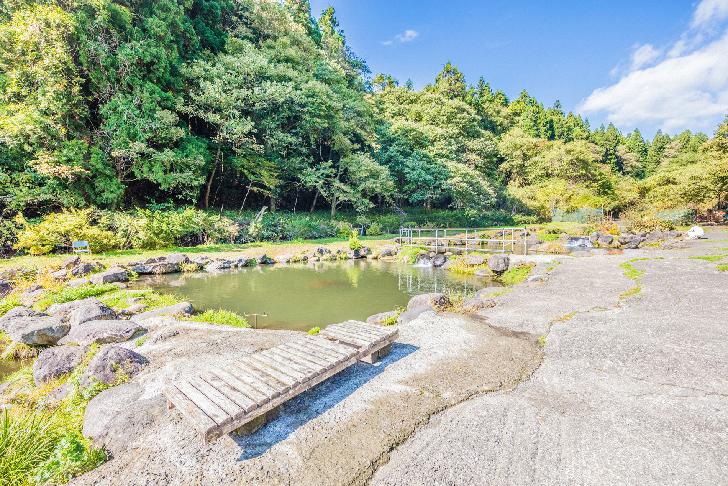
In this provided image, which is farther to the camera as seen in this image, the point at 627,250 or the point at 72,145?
the point at 627,250

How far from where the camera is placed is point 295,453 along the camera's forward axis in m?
2.21

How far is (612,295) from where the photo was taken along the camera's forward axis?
20.2ft

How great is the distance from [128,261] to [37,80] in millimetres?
7846

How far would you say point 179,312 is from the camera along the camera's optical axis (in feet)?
19.7

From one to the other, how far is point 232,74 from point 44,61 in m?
7.38

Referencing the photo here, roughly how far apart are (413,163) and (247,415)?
23.1 m

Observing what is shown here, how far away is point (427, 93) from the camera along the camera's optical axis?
29688 mm

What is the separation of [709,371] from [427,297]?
3.86m

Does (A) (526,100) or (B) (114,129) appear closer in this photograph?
(B) (114,129)

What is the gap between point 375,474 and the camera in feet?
6.68

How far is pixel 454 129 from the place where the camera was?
2578 cm

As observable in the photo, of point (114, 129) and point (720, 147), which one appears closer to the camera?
point (114, 129)

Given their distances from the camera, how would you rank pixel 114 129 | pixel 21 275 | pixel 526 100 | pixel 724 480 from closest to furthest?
pixel 724 480 → pixel 21 275 → pixel 114 129 → pixel 526 100

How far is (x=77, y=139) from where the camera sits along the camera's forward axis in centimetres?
1266

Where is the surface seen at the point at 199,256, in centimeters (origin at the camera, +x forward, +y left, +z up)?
(1273, 670, -56)

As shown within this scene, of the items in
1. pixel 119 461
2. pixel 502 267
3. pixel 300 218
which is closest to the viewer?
pixel 119 461

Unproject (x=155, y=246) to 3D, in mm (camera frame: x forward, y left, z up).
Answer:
(13406, 8928, -131)

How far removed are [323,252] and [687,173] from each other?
27475mm

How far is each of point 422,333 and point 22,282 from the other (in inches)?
382

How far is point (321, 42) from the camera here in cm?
2725

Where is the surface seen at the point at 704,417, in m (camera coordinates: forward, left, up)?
(2.42, -2.63, -1.35)

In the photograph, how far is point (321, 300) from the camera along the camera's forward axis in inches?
313
